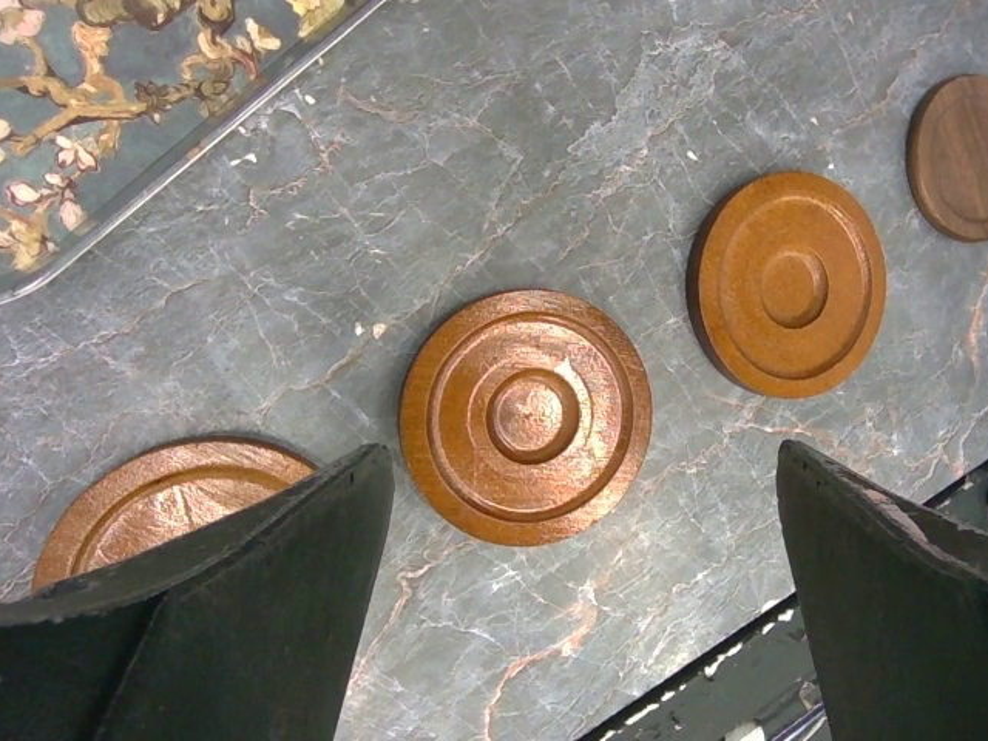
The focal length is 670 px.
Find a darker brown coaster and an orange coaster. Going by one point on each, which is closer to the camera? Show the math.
Darker brown coaster: pixel (527, 394), depth ≈ 28.5 cm
Orange coaster: pixel (784, 266), depth ≈ 32.4 cm
Compare the depths: 28.5 < 32.4
Answer: darker brown coaster
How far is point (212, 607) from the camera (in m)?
0.077
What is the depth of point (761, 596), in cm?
34.0
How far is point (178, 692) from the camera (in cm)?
7.1
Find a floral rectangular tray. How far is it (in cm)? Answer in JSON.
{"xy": [85, 91], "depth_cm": 22.6}
